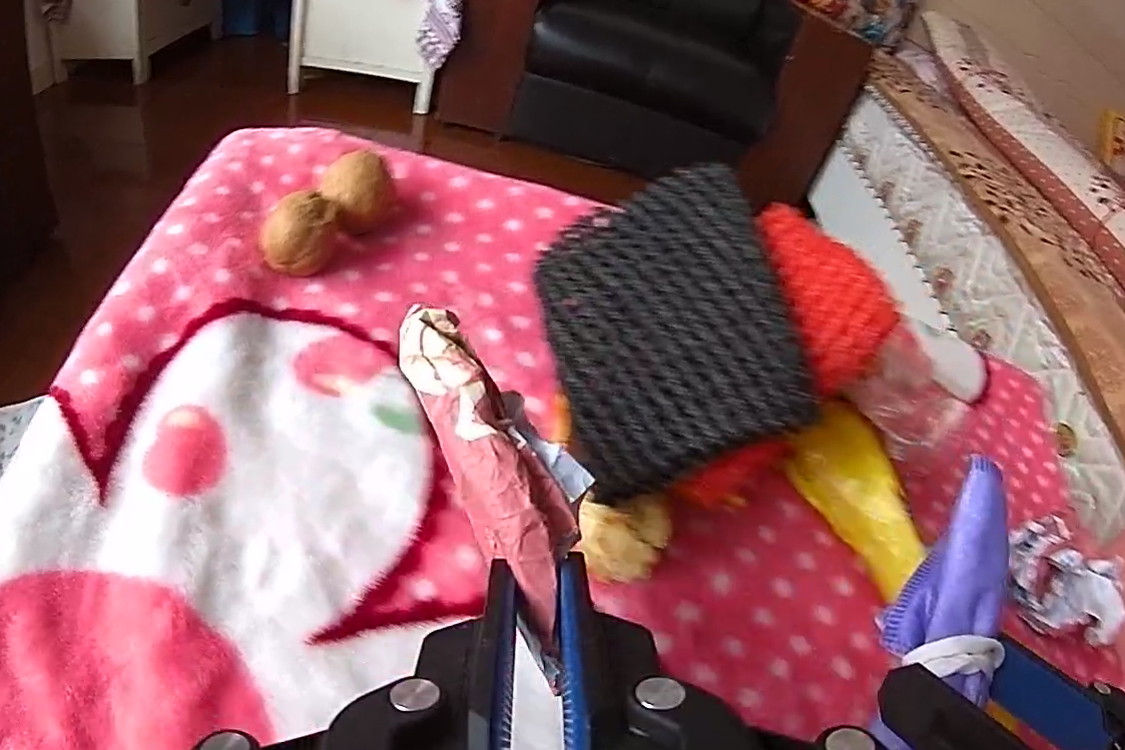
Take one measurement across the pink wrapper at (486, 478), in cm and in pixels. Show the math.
Physical size ≈ 1.8 cm
Endpoints: (457, 493), (534, 454)
Apparent size = √((534 - 457)² + (493 - 454)²) = 86 px
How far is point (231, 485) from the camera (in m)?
0.17
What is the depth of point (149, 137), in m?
1.16
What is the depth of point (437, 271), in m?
0.26
